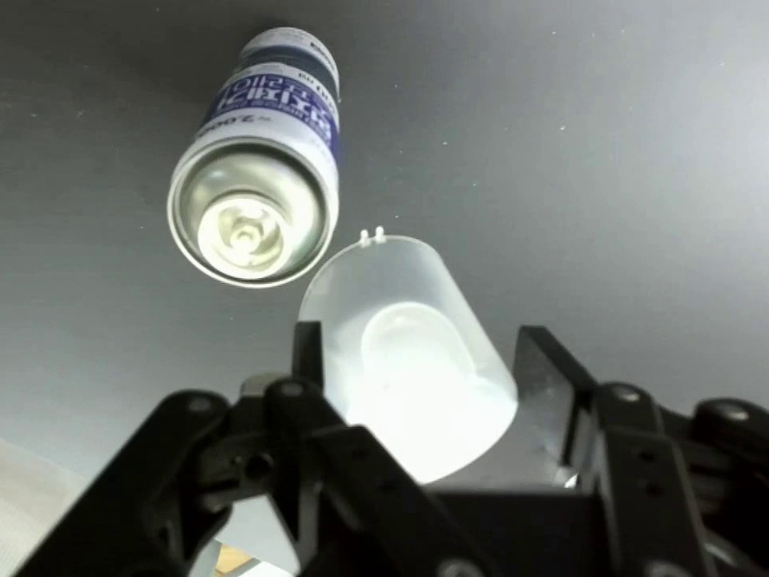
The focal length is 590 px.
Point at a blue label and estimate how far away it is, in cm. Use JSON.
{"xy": [279, 93], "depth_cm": 23.0}
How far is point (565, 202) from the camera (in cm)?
38.8
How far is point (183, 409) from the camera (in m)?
0.112
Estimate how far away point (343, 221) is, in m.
0.403
